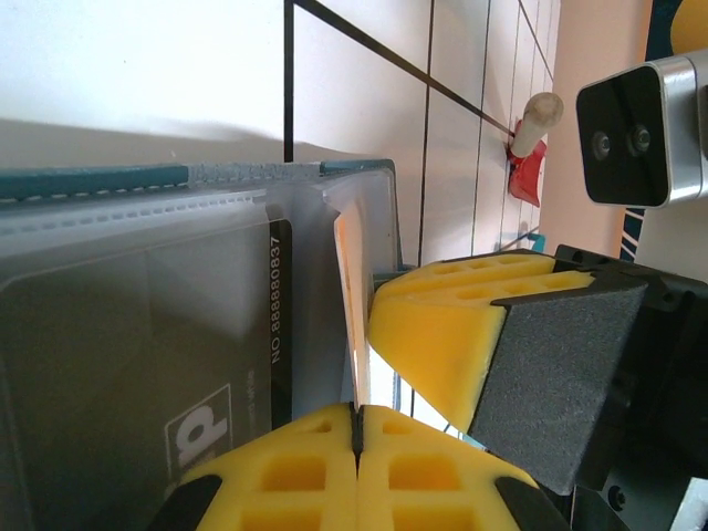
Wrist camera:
Between point x=519, y=53 and point x=208, y=99, which is further from where the shot was taken? Answer in a sentence.
=> The more distant is point x=519, y=53.
the depth at point x=412, y=185? Tell me briefly.
=> Somewhere near 7.3 in.
If you stretched a string from point x=449, y=370 straight to point x=519, y=53, how long would it be? Answer in a sentence.
=> They're about 13.6 in apart.
point x=686, y=144 further than 6.6 in from cam
(yes/no)
=> No.
